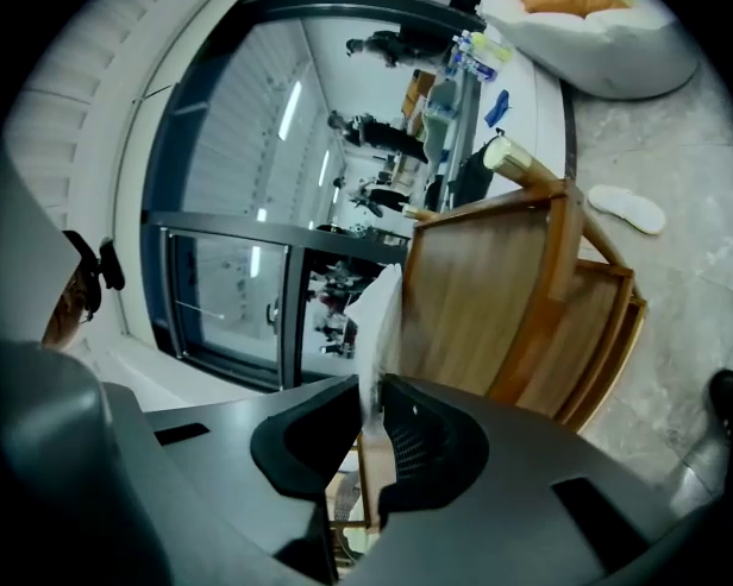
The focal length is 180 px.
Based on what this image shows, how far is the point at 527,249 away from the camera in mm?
96

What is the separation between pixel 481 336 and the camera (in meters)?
0.133

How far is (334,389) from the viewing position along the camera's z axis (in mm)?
87

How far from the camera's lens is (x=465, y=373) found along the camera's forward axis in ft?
0.462

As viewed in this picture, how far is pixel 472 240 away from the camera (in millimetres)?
165

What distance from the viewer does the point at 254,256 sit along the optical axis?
0.771m

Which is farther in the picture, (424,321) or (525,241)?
(424,321)

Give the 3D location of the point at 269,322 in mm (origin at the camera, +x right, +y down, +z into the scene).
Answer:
(-501, 154, 864)

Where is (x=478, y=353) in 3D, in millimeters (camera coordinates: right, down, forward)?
(93, 51, 131)

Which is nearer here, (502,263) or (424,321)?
(502,263)

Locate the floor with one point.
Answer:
[682,165]

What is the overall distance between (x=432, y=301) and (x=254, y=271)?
2.828 ft

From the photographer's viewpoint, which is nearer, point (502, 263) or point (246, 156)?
point (502, 263)

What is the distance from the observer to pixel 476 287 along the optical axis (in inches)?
5.96

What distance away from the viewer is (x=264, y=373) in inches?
38.35

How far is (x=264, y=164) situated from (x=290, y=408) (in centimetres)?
380.8

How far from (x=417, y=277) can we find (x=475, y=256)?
156 millimetres

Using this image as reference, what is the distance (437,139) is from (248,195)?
293.8 centimetres
